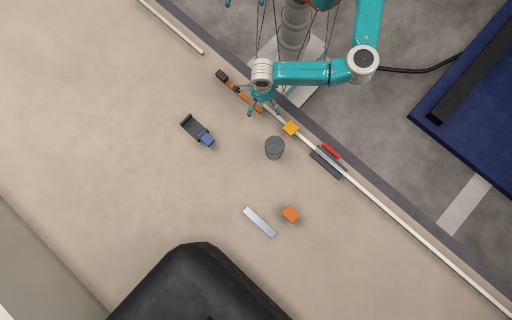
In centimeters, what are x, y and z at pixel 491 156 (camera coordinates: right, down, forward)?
(143.3, -2.1, 215.6)

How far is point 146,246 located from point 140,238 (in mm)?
35

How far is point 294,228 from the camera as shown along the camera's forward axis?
1.224 meters

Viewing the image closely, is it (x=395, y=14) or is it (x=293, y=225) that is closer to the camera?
(x=293, y=225)

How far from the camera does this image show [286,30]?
1.717 metres

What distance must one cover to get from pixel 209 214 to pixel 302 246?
0.340 metres

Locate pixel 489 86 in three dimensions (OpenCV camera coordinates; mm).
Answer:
(1480, -466, 2246)

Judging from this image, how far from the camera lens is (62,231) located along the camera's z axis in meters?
1.240

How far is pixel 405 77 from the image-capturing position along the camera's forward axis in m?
2.335

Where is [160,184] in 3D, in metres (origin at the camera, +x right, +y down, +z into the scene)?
(-0.341, 0.088, 1.266)

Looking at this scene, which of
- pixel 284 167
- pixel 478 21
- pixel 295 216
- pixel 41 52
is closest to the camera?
pixel 295 216

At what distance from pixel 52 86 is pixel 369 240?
1.298 meters

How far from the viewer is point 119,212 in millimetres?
1249

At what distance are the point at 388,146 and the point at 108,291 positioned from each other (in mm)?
1780

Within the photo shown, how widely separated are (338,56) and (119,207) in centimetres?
175.5

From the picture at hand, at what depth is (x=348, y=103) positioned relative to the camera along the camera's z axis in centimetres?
230.8

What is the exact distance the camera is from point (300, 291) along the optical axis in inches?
46.53

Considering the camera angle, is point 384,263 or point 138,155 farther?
point 138,155

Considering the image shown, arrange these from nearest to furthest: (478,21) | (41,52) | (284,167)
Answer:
(284,167) → (41,52) → (478,21)

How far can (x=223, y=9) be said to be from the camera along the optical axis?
2.468 m

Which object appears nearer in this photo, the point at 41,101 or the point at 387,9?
the point at 41,101

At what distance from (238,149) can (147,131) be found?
34.4 cm

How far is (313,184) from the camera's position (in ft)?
4.112
